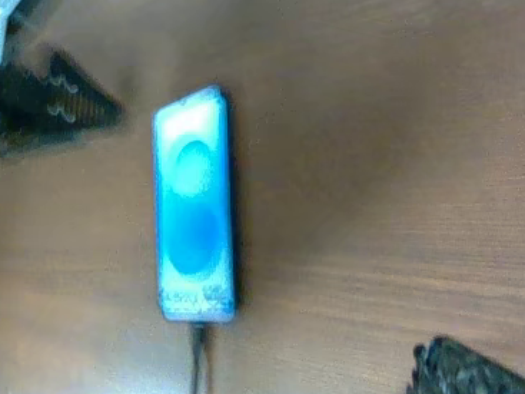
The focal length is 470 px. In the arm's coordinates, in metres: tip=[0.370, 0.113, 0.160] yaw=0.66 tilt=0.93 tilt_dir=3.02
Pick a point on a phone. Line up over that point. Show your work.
Phone: pixel (196, 281)
Going straight down, the gripper lands at: (455, 306)
Offset right in the image ≈ -0.163 m
Offset up in the image ≈ 0.007 m
Image right, in the arm's axes = (cos(yaw), sin(yaw)) = (cos(0.66), sin(0.66)) = (0.790, 0.613)
Image up, in the arm's axes = (-sin(yaw), cos(yaw)) = (-0.613, 0.790)
Move = offset right × image right + offset up × image up = -0.163 × (0.790, 0.613) + 0.007 × (-0.613, 0.790) = (-0.133, -0.094) m
Target = tip + move = (0.370, 0.113) + (-0.133, -0.094) = (0.237, 0.019) m
Distance to move = √((-0.133)² + (-0.094)²) = 0.163 m
Already lined up (within 0.02 m)? 0.163 ≥ 0.02, so no
